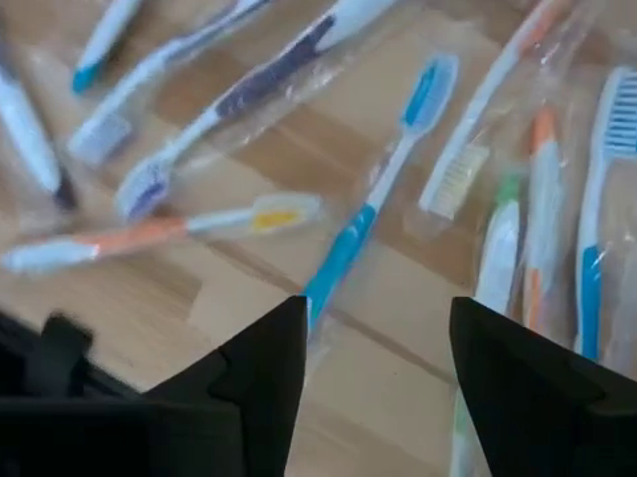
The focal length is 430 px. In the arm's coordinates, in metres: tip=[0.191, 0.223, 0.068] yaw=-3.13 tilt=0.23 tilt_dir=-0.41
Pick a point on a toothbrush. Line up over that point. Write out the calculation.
Toothbrush: at (145, 187)
Going straight down, the gripper lands at: (402, 237)
Error right in the image ≈ -0.116 m
Error up in the image ≈ 0.018 m
Image right, in the arm's axes = (cos(yaw), sin(yaw)) = (cos(-3.13), sin(-3.13)) = (-1.000, -0.012)
Image up, in the arm's axes = (-sin(yaw), cos(yaw)) = (0.012, -1.000)
Move = error right * image right + error up * image up = -0.116 * (-1.000, -0.012) + 0.018 * (0.012, -1.000) = (0.116, -0.017) m
Goal = tip + move = (0.191, 0.223) + (0.116, -0.017) = (0.307, 0.206) m
Distance to move = sqrt(0.116^2 + (-0.017)^2) = 0.117 m
Lined up before the move (within 0.02 m)? 0.117 >= 0.02, so no
